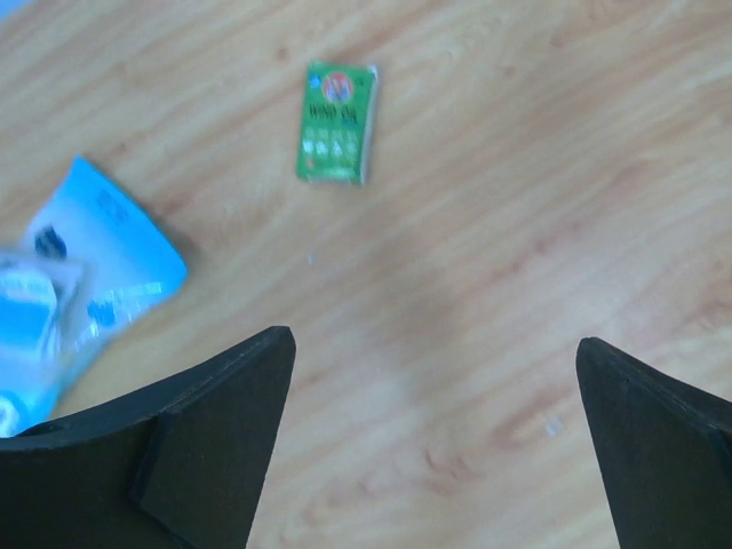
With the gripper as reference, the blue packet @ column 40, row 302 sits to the left.
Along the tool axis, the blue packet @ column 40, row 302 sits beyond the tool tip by 0.064 m.
